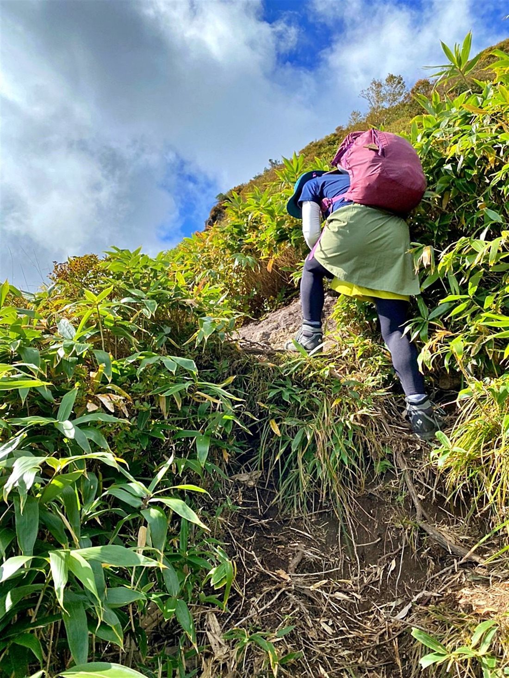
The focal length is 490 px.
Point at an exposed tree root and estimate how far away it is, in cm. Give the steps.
Position in the image: (427, 525)
Opposite edges: (394, 452), (478, 564)
Size in the image = √((478 − 394)² + (564 − 452)²) = 140 px
True size ≈ 53.2 cm
Depth = focal length × true size / size in the image = 490 × 53.2 / 140 = 186.2 cm
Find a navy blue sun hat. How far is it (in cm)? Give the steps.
Position in the image: (298, 190)
Opposite edges: (289, 214), (313, 169)
Size in the image = √((313 − 289)² + (214 − 169)²) = 51 px
True size ≈ 27.6 cm
Depth = focal length × true size / size in the image = 490 × 27.6 / 51 = 265.2 cm
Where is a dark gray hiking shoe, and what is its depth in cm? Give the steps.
Position in the image: (423, 418)
Opposite edges: (407, 398), (433, 439)
Size in the image = √((433 − 407)² + (439 − 398)²) = 49 px
True size ≈ 20.9 cm
Depth = focal length × true size / size in the image = 490 × 20.9 / 49 = 209.0 cm
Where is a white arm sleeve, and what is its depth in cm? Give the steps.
Position in the image: (311, 222)
Opposite edges: (310, 200), (311, 249)
Size in the image = √((311 − 310)² + (249 − 200)²) = 49 px
True size ≈ 24.5 cm
Depth = focal length × true size / size in the image = 490 × 24.5 / 49 = 245.0 cm
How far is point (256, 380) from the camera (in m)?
2.173
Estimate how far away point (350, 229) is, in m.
2.237
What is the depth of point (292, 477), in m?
1.934
